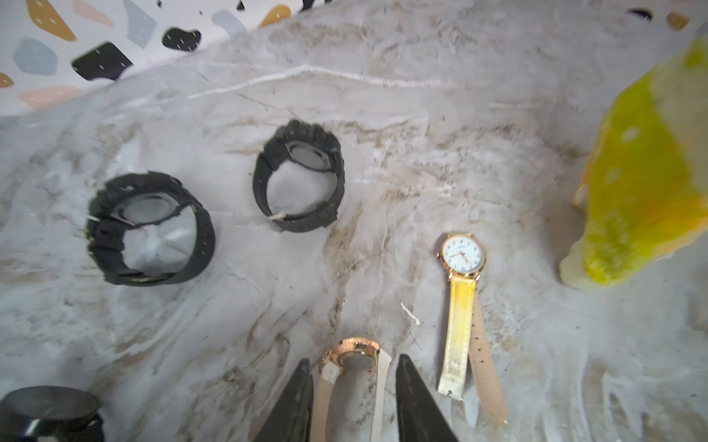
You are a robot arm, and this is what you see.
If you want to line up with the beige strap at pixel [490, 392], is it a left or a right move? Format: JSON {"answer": "right"}
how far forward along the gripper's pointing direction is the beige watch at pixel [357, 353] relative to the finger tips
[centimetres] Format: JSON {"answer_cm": 4.5}
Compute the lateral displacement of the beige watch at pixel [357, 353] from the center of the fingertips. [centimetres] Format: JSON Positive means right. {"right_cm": 0.5}
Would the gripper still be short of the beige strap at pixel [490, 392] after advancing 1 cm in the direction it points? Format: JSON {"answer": true}
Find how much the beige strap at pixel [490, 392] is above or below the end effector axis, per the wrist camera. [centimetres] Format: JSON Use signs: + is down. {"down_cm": 5.6}
